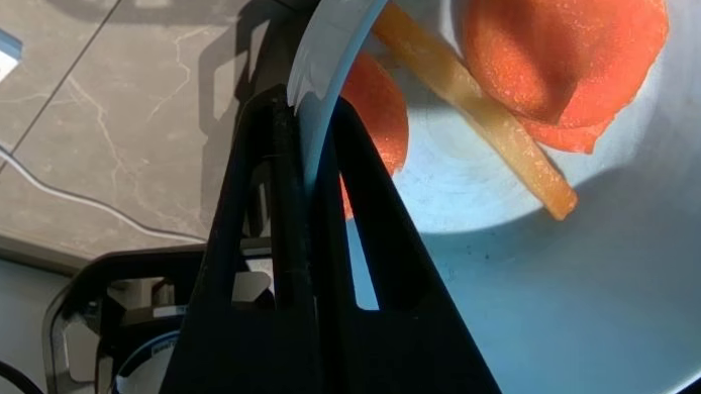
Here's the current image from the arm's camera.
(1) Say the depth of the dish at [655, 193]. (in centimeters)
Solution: ~17 cm
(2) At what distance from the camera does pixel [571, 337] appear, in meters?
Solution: ~0.16 m
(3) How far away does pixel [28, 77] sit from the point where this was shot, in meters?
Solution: ~0.75 m
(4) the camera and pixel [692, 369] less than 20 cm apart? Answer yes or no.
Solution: yes
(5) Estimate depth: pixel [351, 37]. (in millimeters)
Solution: ~97 mm
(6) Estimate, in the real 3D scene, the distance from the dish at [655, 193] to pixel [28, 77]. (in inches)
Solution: ~30 in
